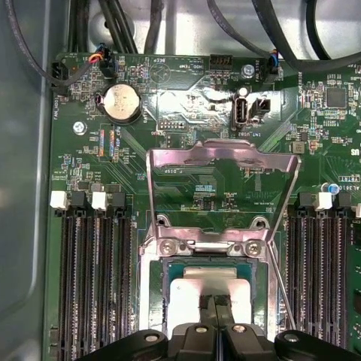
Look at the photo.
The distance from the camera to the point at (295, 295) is 16.1 centimeters.
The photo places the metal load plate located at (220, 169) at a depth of 16.9 centimeters.
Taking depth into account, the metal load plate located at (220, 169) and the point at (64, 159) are 8.9 centimeters apart.
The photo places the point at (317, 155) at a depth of 16.8 centimeters.
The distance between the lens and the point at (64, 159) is 17.2 centimeters.
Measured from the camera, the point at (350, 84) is 17.0 centimeters away.
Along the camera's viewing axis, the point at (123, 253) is 16.6 centimeters out.
